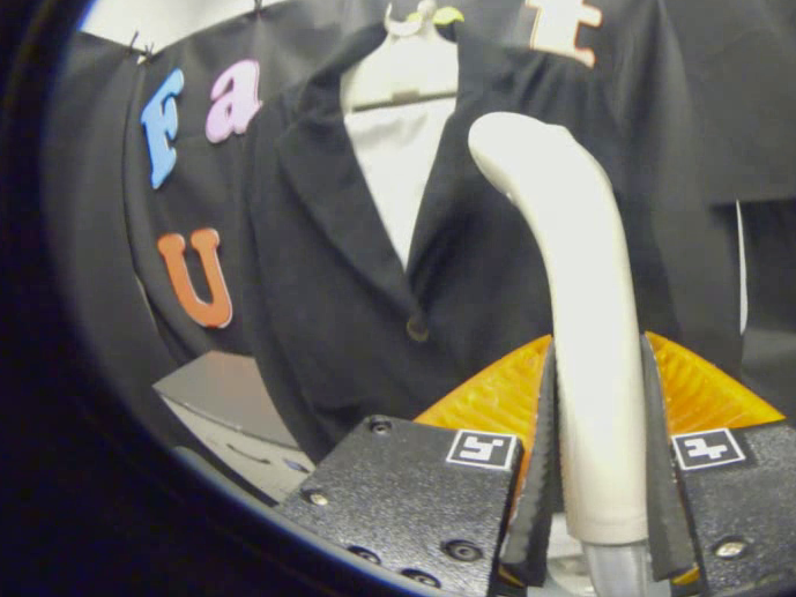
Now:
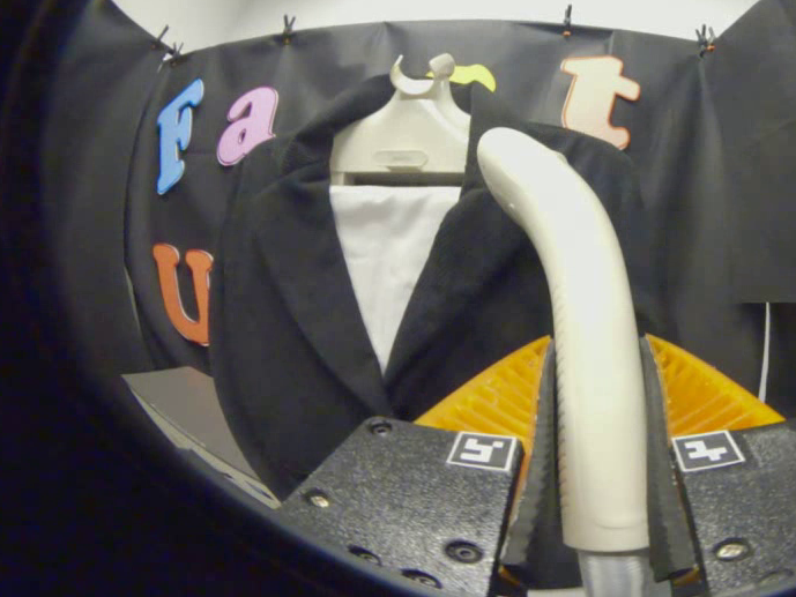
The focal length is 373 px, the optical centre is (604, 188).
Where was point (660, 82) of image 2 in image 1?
[620, 8]
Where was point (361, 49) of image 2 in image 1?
[333, 10]
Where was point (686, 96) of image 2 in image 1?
[646, 19]
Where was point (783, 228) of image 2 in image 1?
[744, 134]
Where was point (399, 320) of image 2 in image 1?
[415, 216]
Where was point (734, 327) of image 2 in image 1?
[708, 226]
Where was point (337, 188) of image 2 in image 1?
[351, 117]
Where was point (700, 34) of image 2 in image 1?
out of view
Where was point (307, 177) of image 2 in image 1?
[324, 112]
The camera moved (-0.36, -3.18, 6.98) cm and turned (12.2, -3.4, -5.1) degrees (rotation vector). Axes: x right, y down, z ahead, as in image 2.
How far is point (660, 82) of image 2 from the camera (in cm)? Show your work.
In image 1: (620, 8)
Lens distortion: too large to triangulate
Depth by eye ~ 92.7 cm
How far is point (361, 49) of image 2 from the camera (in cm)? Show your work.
In image 1: (333, 10)
Lens distortion: too large to triangulate
Depth by eye ~ 70.5 cm
